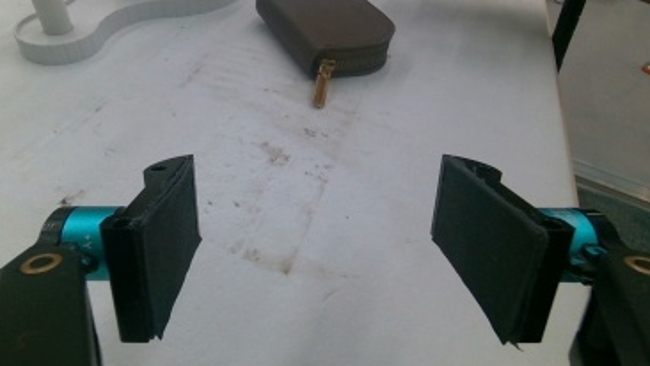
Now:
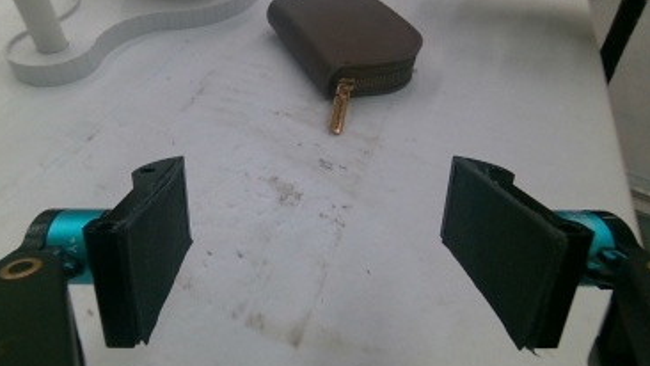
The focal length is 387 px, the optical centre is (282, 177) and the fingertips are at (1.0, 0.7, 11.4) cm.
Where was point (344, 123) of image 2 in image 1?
[325, 99]
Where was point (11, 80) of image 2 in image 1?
[20, 59]
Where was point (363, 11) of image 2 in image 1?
[342, 2]
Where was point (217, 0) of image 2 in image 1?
out of view
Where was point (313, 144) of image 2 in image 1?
[298, 116]
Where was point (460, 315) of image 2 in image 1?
[424, 250]
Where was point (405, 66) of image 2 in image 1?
[380, 50]
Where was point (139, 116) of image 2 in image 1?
[141, 91]
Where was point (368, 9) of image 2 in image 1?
[347, 0]
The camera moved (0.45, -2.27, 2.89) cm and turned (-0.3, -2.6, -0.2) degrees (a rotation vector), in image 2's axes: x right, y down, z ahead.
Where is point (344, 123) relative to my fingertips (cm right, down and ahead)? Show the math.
In image 1: (325, 99)
Lens distortion: small
Without the rotation = (325, 99) rotated by (0.3, 2.6, 0.2) degrees = (343, 97)
Shift in y = 97 - 123 = -26 px
Pixels from centre = 97 - 177 = -80 px
Depth = (focal length * move down - pixels from centre * move ahead) / shift = (387 * (-2.27) - (-80) * 2.89) / (-26) = (-878.49 - (-231.2)) / (-26) = -647.29 / (-26) = 24.9 cm
Right of the camera = (x - centre x) * depth / focal length = (344 - 282) * 24.9 / 387 = 4.0 cm
Down from the camera = (y - centre y) * depth / focal length = (123 - 177) * 24.9 / 387 = -3.5 cm
Offset = (right, down, depth) - fingertips = (4.0, -3.5, 24.9) - (1.0, 0.7, 11.4) = (3.0, -4.2, 13.5) cm
Between the fingers? no
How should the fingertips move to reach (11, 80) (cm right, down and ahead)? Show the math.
In image 1: (20, 59)
Lens distortion: small
Without the rotation = (20, 59) rotated by (0.3, 2.6, 0.2) degrees = (45, 59)
Shift in x = 45 - 11 = 34 px
Pixels from centre = 45 - 282 = -237 px
Depth = (focal length * move right - pixels from centre * move ahead) / shift = (387 * 0.45 - (-237) * 2.89) / 34 = (174.15 - (-684.93)) / 34 = 859.08 / 34 = 25.3 cm
Right of the camera ≈ -17.9 cm
Down from the camera ≈ -6.4 cm
Offset = (right, down, depth) - fingertips = (-17.9, -6.4, 25.3) - (1.0, 0.7, 11.4) = (-18.9, -7.1, 13.9) cm
Between the fingers? no
